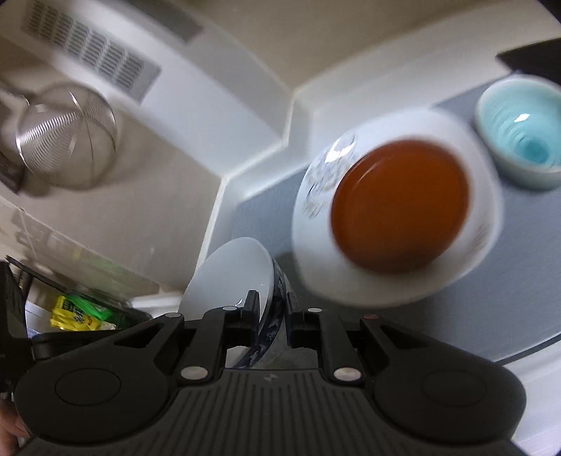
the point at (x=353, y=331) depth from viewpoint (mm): 83
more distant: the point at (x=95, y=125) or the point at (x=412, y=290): point at (x=95, y=125)
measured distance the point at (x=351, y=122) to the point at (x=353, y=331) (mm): 364
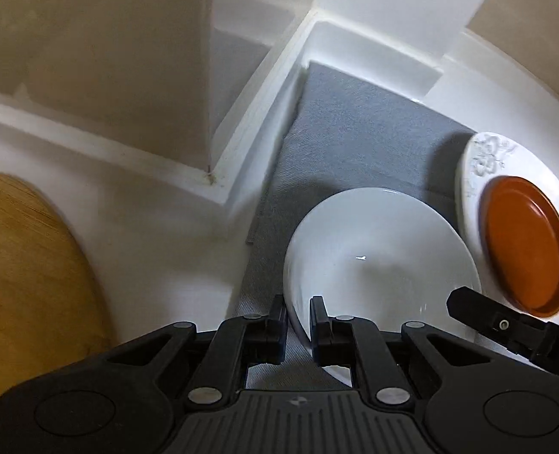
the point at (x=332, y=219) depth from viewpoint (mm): 171
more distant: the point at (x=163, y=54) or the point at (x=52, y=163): point at (x=52, y=163)
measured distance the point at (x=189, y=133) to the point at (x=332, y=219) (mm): 87
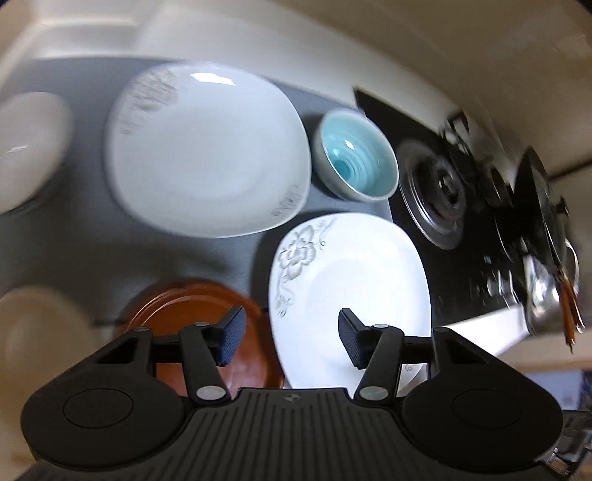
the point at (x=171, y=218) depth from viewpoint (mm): 218
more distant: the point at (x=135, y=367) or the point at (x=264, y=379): point at (x=264, y=379)
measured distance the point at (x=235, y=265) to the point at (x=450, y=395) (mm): 213
